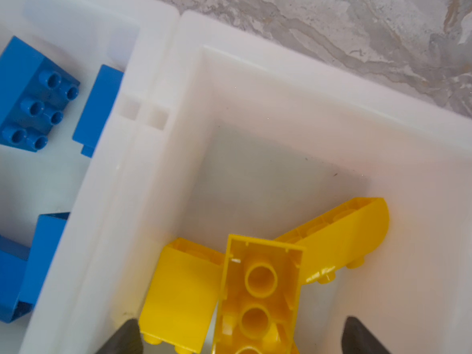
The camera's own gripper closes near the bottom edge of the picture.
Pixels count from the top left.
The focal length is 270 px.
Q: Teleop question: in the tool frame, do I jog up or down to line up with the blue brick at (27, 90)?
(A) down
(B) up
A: B
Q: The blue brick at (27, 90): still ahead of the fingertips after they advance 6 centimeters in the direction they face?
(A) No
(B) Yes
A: B
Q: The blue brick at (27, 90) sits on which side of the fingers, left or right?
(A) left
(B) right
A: A
